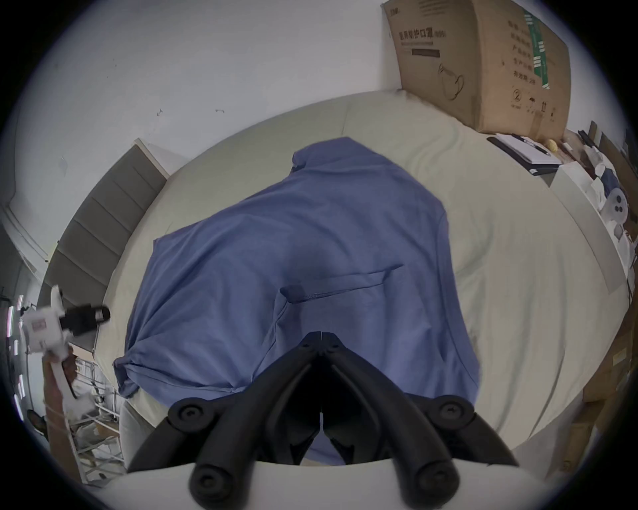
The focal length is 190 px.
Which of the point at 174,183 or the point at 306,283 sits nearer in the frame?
the point at 306,283

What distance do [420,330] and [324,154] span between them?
34.4 cm

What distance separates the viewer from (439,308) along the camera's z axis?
0.547ft

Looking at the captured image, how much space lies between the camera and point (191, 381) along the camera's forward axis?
0.18 m

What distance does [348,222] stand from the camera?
243 mm

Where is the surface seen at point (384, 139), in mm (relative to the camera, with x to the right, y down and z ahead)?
(149, -260, 359)

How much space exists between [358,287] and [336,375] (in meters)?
0.13

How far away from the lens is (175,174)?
0.88 meters

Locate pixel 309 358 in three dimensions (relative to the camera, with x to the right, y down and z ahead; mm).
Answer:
(-4, 48, 81)

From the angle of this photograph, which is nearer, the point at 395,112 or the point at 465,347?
the point at 465,347

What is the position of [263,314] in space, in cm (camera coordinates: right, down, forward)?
(-6.4, 6.9, 20.5)

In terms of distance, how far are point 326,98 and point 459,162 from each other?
2.588ft

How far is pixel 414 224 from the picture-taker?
0.22 metres

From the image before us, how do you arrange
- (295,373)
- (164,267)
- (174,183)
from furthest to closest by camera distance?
(174,183) > (164,267) > (295,373)

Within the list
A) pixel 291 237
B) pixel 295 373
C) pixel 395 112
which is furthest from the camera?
pixel 395 112

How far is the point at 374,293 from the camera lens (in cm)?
18.9

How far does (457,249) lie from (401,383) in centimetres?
16.5

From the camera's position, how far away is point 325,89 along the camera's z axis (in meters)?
0.69

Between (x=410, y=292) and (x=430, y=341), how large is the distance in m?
0.06

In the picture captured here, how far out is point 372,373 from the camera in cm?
6.5

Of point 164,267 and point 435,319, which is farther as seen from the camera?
point 164,267

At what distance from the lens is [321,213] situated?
0.26m

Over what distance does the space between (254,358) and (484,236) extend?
0.32 metres
